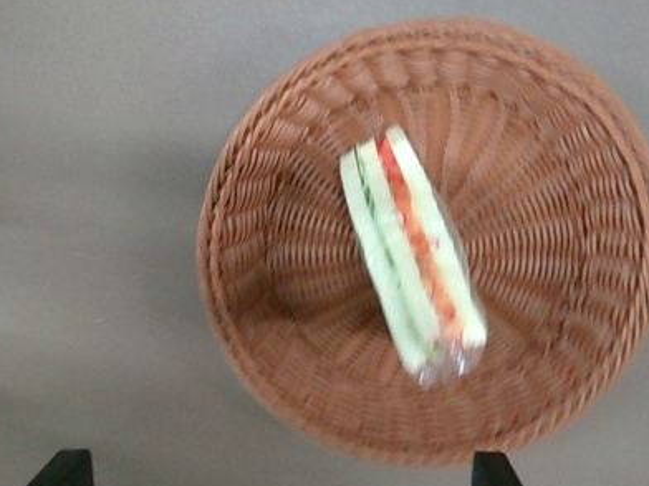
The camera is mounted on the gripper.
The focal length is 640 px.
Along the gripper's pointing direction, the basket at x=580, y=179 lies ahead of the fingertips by 274 mm.
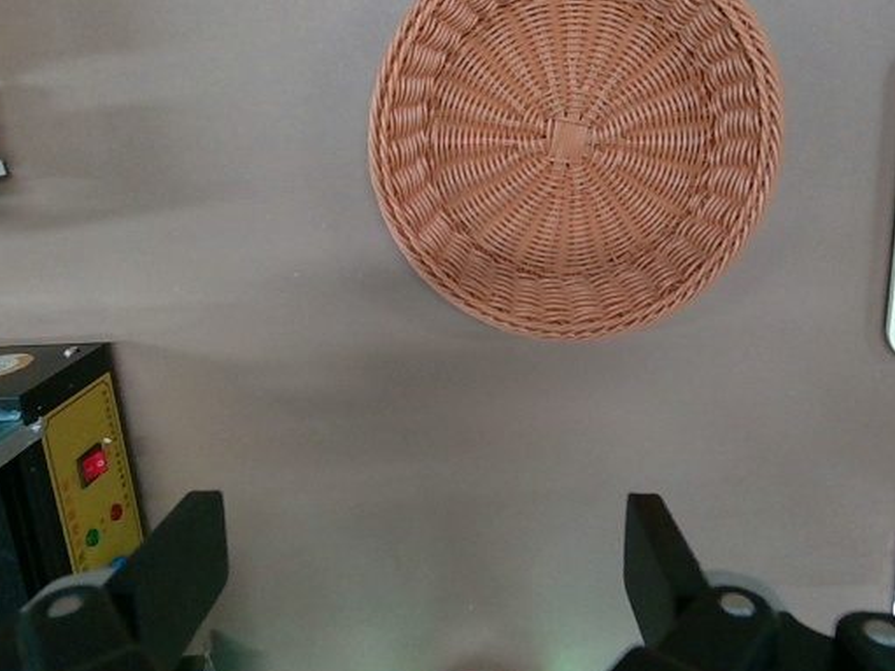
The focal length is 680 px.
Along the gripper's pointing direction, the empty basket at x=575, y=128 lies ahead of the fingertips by 380 mm.
